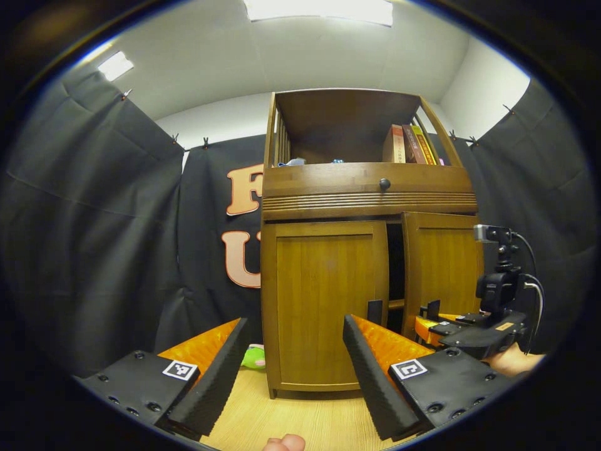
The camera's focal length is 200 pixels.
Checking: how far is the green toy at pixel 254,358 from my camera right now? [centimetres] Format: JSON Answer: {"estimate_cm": 56.2}
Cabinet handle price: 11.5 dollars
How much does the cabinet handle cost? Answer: The cabinet handle costs 11.5 dollars.
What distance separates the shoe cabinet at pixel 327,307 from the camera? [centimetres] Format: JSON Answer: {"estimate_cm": 40.7}
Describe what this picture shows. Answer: A fisheye view past open gripper jaws shows a brown wooden cabinet with books on top, in front of dark cloth drapes, with a second gripper-like device at the right.
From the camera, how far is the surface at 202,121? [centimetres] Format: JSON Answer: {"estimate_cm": 209.9}
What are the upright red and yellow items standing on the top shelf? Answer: They are books.
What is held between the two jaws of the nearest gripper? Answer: Nothing, it's empty
